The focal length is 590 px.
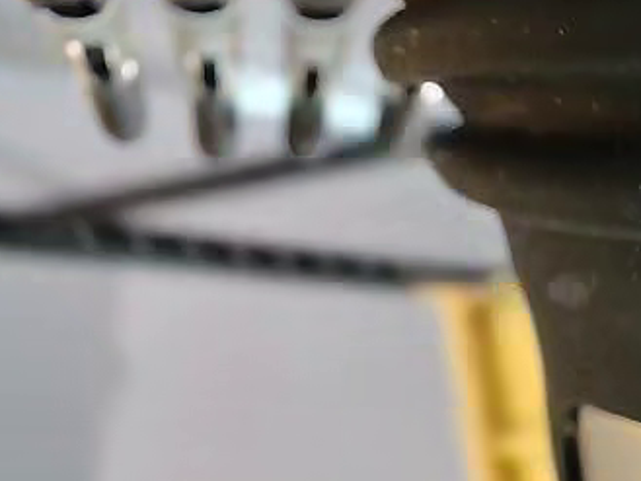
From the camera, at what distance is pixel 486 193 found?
0.232 feet

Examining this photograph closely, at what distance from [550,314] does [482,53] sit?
0.032m

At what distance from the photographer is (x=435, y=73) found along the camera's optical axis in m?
0.070

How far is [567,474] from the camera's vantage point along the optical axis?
0.245 feet

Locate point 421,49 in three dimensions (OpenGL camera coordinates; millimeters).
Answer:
(11, 21, -69)

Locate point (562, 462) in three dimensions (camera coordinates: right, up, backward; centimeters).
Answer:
(2.9, -2.7, -7.4)

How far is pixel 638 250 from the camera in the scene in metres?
0.066

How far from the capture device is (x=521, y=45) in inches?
2.30

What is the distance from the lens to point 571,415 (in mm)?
73

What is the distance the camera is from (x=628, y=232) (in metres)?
0.061

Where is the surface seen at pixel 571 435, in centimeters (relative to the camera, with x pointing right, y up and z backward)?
(2.9, -2.3, -7.3)

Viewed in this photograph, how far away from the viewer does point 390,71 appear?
0.077m

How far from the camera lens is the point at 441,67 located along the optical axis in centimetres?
6.7
